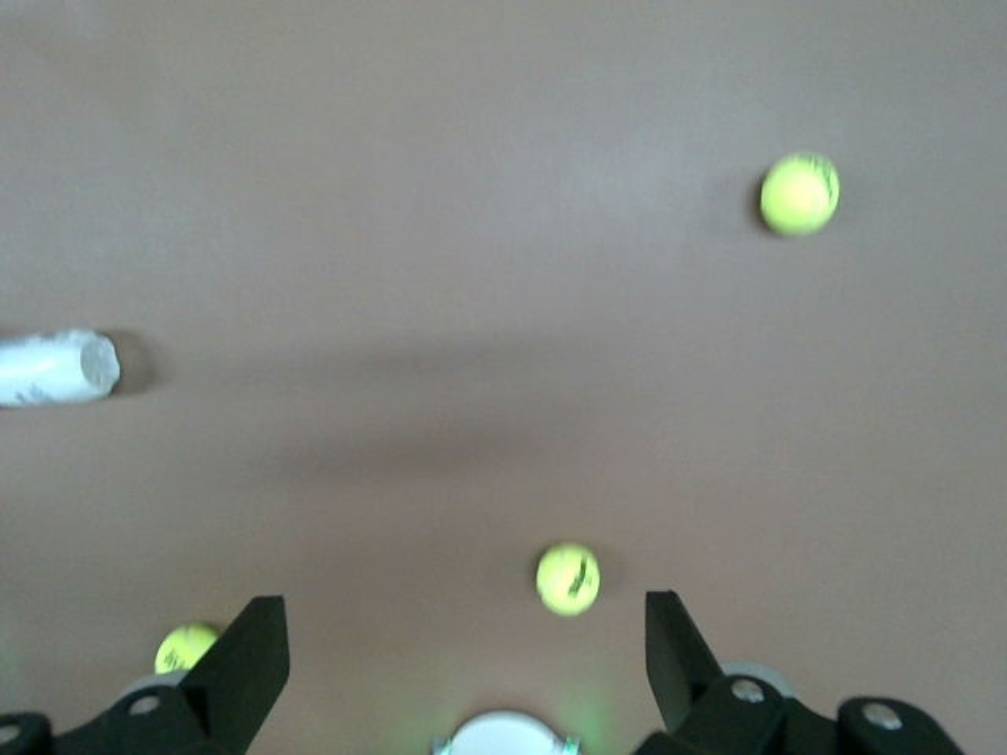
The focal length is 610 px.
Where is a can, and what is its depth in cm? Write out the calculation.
Location: (55, 367)
Opposite edges: (56, 332), (61, 402)
Apparent span = √((61 - 56)² + (402 - 332)²) = 70 px
Real span ≈ 7.3 cm
Distance from the camera = focal length · real span / apparent span = 610 · 7.3 / 70 = 63.6 cm
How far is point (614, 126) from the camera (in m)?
0.592
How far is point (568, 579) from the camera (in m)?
0.638
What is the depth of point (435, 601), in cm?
71.8
